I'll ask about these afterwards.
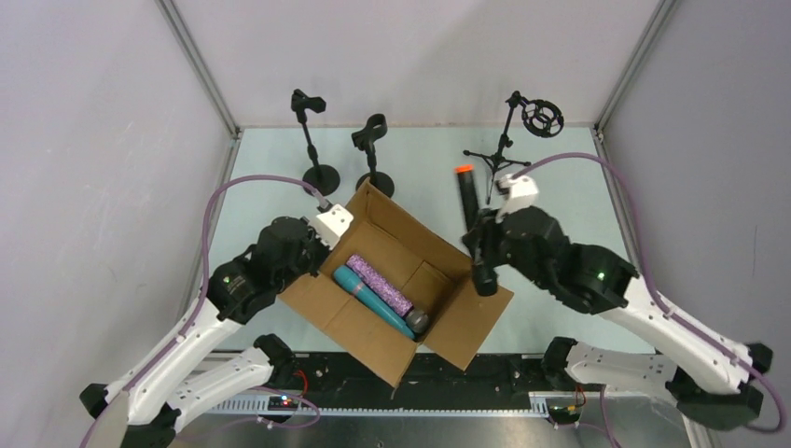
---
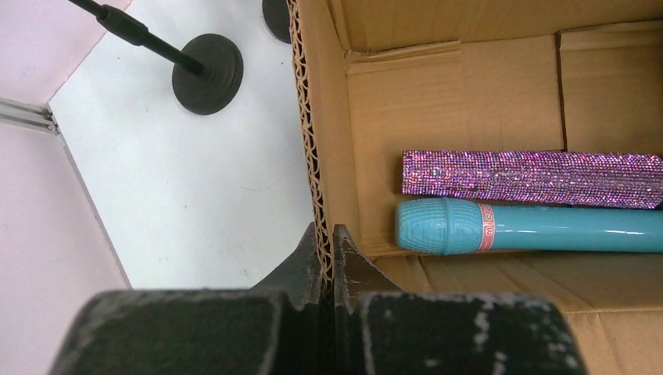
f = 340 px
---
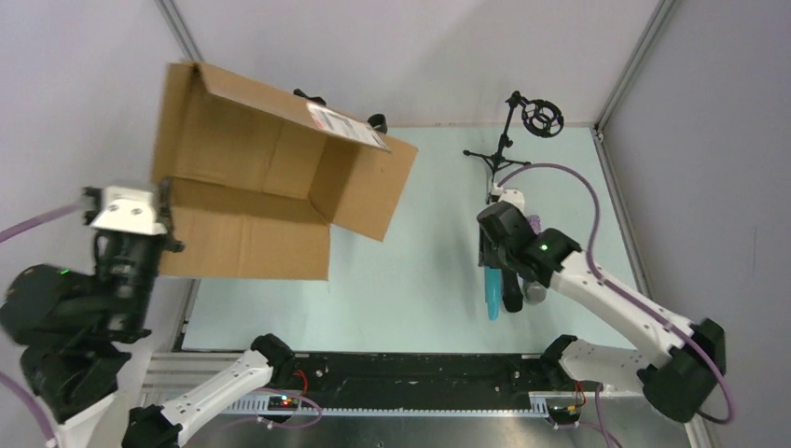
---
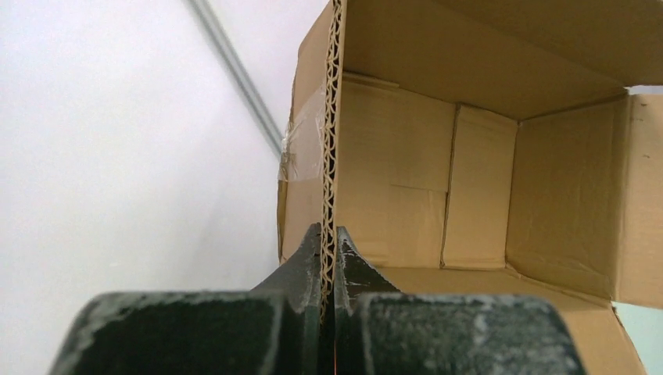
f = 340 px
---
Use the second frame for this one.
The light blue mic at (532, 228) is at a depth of 249 mm.
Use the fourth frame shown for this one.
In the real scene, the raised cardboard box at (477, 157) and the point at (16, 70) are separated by 446 mm, point to point.
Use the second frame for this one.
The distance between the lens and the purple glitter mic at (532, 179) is 257 mm.
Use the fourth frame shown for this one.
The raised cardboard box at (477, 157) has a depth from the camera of 356 mm.
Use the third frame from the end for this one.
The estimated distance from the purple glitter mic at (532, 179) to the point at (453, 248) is 82 mm.
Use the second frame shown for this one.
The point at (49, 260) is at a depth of 478 mm.
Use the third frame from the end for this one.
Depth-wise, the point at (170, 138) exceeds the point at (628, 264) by 249 mm.
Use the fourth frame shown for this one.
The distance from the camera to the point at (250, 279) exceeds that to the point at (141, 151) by 161 mm.
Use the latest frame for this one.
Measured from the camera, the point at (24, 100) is 299 mm away.
